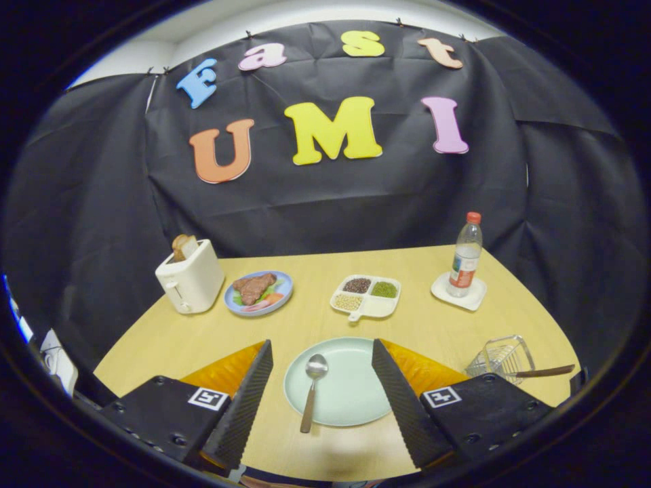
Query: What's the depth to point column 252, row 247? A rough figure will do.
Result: approximately 95 cm
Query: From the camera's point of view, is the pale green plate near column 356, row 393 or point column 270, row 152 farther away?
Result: point column 270, row 152
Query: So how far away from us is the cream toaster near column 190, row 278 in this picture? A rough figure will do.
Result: approximately 46 cm
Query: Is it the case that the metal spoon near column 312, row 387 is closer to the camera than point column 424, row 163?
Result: yep
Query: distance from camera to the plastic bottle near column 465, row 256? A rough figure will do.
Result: approximately 42 cm
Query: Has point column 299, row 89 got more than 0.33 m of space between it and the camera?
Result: yep
